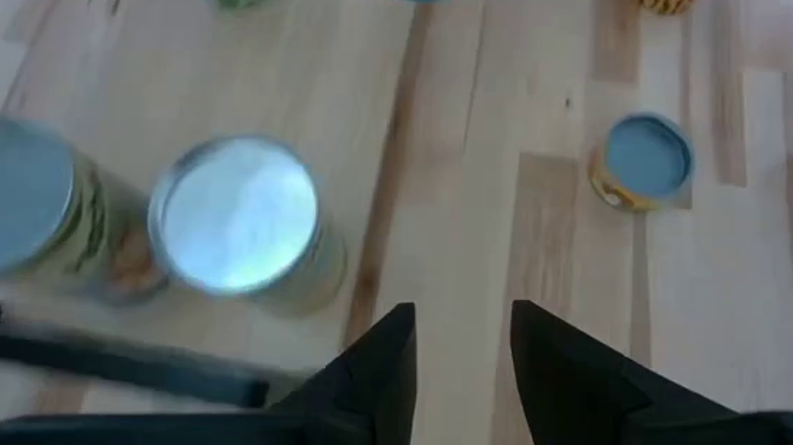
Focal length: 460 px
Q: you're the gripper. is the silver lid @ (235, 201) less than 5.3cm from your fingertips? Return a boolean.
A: False
